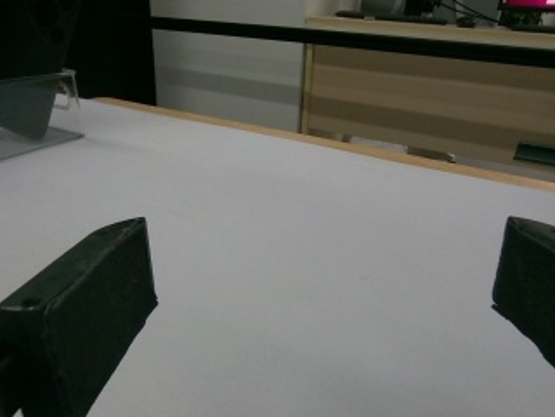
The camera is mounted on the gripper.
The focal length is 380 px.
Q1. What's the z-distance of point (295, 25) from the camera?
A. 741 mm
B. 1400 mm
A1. B. 1400 mm

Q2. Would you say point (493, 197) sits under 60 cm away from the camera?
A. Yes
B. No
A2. A. Yes

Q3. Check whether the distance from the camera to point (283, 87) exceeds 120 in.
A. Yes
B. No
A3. B. No

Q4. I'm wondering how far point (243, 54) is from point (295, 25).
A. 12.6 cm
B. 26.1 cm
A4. B. 26.1 cm

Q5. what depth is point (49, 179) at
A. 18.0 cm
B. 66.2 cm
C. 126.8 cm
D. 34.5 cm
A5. D. 34.5 cm

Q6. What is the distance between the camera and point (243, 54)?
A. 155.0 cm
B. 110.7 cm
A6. A. 155.0 cm

